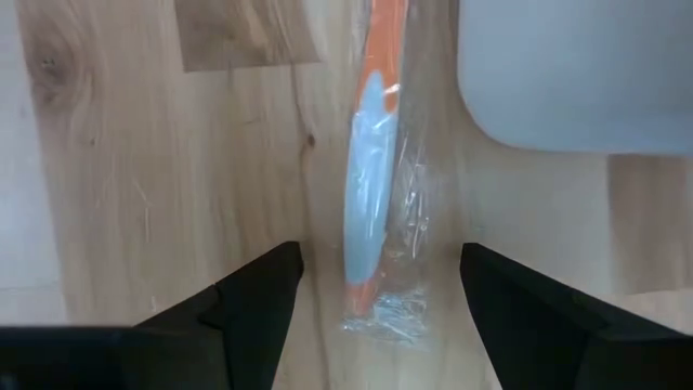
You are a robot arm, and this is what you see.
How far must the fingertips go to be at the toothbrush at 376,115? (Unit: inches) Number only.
1.7
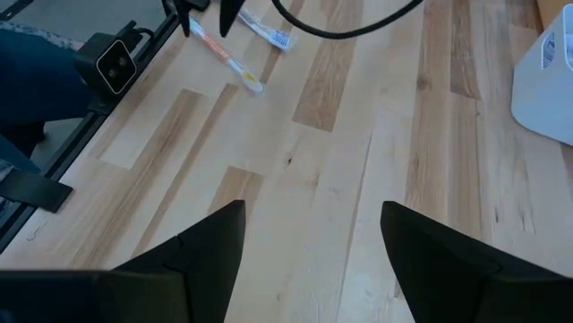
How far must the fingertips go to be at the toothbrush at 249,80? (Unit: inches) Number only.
10.7
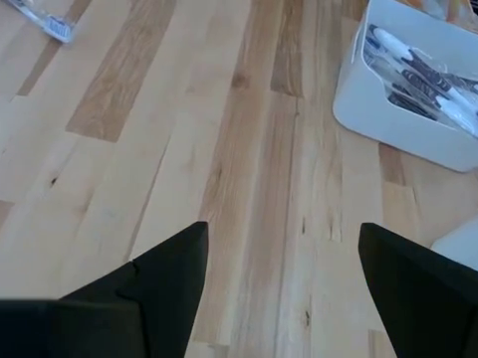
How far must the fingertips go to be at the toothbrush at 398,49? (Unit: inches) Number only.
13.0
